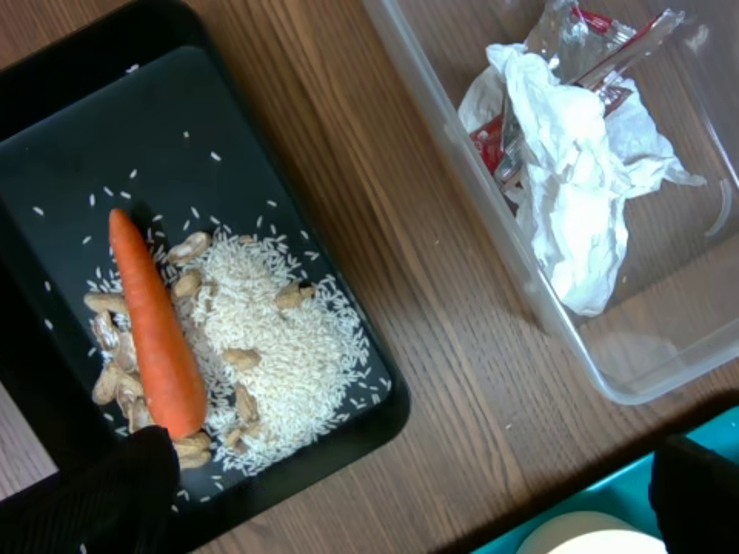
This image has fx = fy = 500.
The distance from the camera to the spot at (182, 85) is 12 inches.
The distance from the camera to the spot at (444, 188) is 12 inches.
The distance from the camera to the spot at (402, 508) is 13 inches.
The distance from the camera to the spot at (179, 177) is 12 inches.
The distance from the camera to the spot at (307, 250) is 12 inches.
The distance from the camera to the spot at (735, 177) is 12 inches.
